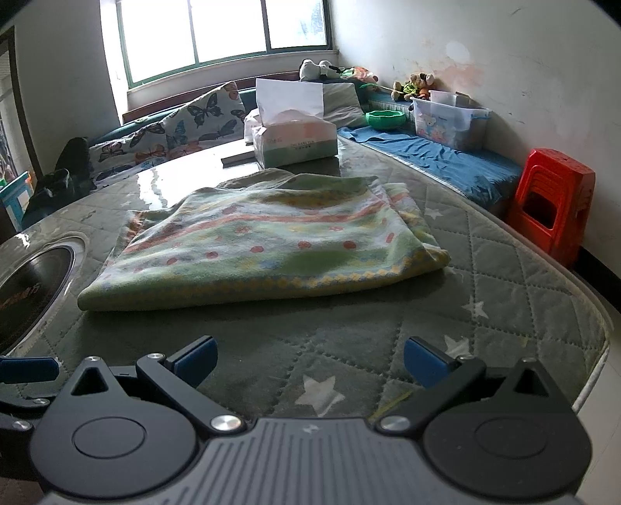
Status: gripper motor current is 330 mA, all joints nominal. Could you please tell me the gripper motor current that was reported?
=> The reported gripper motor current is 330 mA.
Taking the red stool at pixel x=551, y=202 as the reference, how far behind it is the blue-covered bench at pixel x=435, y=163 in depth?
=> 0.333 m
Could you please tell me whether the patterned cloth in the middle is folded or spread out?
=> Folded
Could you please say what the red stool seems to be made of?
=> The red stool seems to be made of plastic.
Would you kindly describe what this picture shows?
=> A two-fingered gripper faces a grey quilted surface with a patterned cloth and a tissue box on it, with cushions, soft toys, a clear bin and a red stool around it near a window.
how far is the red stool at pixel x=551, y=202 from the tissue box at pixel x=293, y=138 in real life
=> 1.130 m
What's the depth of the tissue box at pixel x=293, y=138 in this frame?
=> 0.397 m
